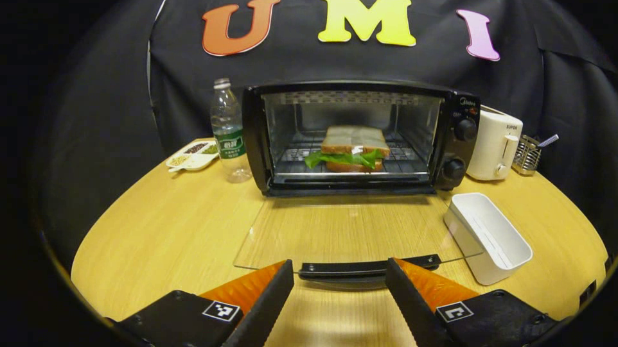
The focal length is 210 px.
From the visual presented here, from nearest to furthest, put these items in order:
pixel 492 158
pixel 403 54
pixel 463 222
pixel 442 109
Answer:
pixel 463 222, pixel 442 109, pixel 492 158, pixel 403 54

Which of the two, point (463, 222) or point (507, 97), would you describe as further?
point (507, 97)

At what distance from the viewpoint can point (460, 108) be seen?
20.7 centimetres

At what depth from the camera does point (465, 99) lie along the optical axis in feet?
0.656

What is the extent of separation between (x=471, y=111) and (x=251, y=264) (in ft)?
1.210

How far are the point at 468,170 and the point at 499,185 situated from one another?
9.0 centimetres

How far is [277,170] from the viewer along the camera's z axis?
32.8 cm

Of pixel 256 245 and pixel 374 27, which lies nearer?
pixel 256 245

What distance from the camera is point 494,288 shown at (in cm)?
12.3

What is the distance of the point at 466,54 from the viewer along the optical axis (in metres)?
0.471

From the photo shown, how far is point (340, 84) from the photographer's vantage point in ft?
0.740

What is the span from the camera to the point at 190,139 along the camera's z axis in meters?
0.749

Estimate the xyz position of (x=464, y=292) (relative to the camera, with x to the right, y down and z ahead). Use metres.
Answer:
(0.081, 0.076, 0.069)

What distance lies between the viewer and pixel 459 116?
8.37 inches

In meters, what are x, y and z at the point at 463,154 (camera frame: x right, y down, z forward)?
(0.226, -0.035, 0.240)

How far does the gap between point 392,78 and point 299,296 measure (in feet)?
2.386

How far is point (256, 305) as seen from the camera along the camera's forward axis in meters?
0.082

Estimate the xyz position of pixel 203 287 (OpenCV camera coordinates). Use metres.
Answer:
(-0.133, 0.148, 0.183)

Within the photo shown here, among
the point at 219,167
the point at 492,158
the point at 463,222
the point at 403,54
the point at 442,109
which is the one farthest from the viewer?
the point at 403,54

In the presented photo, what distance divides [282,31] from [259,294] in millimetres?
782

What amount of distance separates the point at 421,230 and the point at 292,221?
183mm

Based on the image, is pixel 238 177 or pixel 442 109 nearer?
pixel 442 109

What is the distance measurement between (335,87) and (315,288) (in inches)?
10.28
